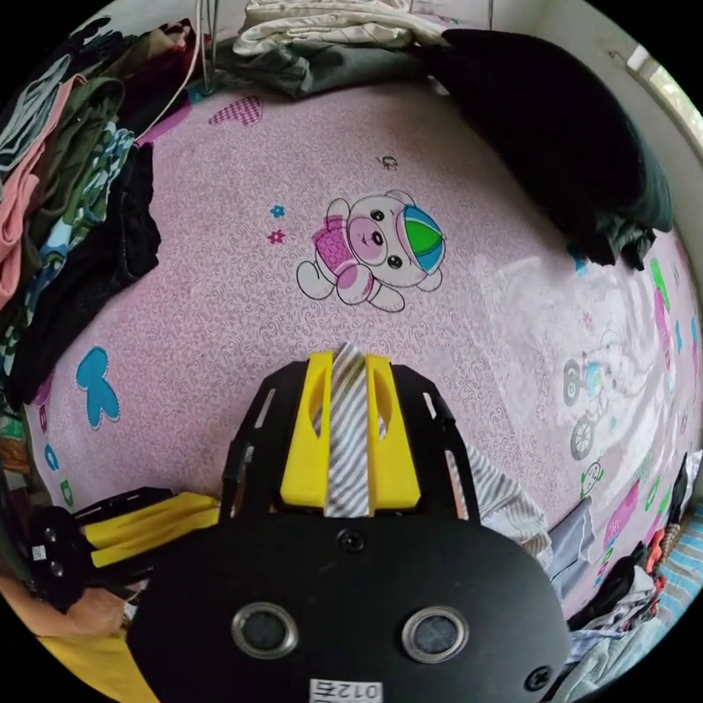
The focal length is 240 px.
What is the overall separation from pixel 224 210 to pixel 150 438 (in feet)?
0.777

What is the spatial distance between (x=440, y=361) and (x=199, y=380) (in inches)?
8.16

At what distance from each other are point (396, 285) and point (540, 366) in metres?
0.168

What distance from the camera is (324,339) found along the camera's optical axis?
0.625ft

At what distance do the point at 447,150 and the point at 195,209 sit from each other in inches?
11.69

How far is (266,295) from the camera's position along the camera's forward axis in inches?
7.53

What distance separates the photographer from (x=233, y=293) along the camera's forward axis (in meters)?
0.190

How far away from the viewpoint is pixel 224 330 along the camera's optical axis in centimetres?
18.7

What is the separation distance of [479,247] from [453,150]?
0.467 feet

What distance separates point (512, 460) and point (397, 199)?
0.912 feet

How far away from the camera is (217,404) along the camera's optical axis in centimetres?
18.2

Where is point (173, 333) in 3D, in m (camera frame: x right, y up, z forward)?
(-0.164, 0.017, 0.184)

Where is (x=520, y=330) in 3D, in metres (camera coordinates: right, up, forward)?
(0.164, 0.021, 0.201)

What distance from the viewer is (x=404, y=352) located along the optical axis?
19.3cm

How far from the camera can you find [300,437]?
0.074 meters

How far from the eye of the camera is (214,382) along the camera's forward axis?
183 mm

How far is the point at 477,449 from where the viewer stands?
7.46 inches

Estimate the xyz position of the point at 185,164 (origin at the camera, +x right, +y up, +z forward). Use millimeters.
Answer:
(-206, 234, 201)
